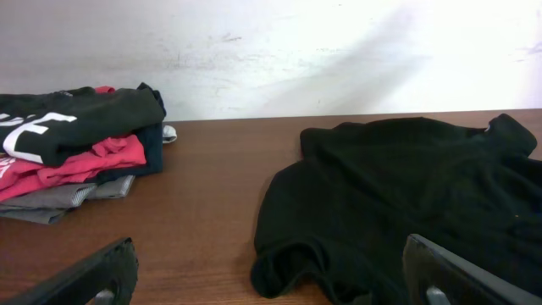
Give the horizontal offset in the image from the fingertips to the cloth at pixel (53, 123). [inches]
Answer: Left by 10.8 inches.
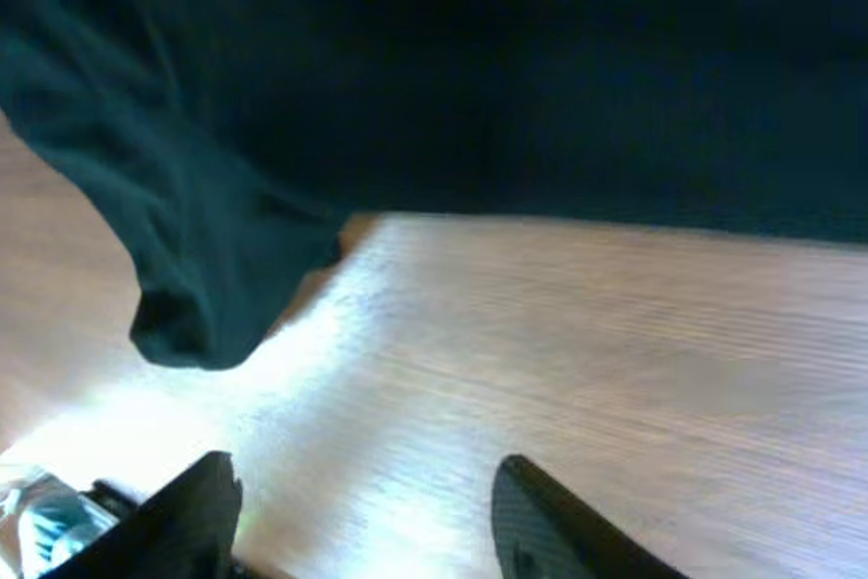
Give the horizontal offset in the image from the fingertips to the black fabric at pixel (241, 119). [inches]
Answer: Left by 1.6 inches.
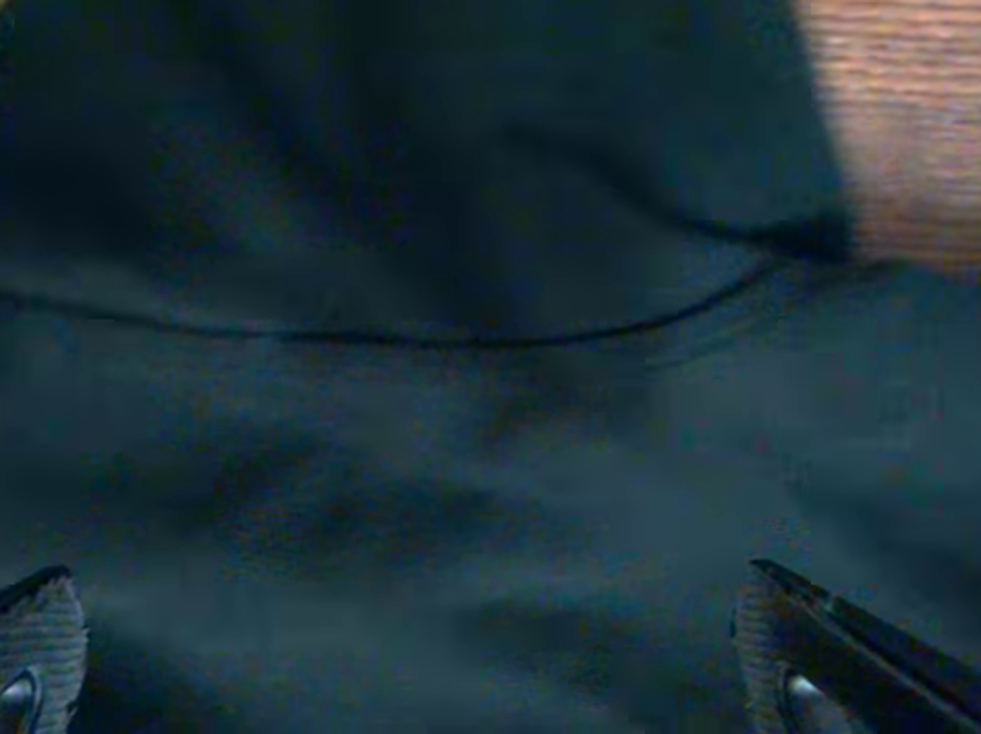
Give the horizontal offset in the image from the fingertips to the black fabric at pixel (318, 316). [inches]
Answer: Left by 0.7 inches.
